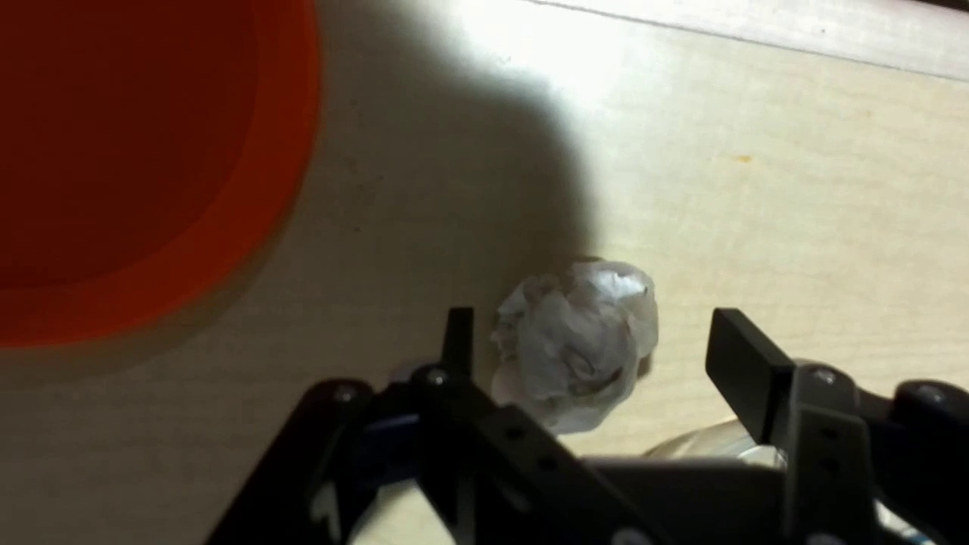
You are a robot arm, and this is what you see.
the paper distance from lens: 0.166 m
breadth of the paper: 0.054 m
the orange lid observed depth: 0.150 m
